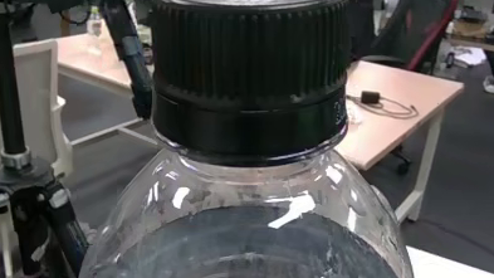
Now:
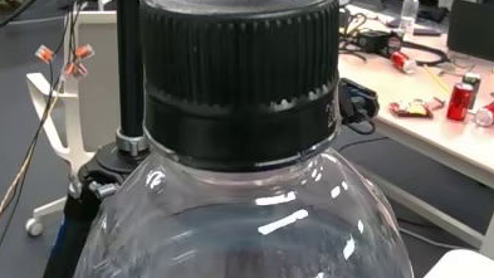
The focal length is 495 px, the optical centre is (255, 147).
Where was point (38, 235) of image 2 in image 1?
out of view
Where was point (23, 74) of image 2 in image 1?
out of view
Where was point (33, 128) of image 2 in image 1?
out of view
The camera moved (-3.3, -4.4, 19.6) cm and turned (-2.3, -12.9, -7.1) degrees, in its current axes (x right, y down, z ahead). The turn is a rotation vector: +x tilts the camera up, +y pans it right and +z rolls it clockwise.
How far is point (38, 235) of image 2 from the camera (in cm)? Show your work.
In image 1: out of view, so can't triangulate
Estimated depth ≈ 197.1 cm
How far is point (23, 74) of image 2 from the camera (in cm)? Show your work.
In image 1: out of view, so can't triangulate
Estimated depth ≈ 343.7 cm
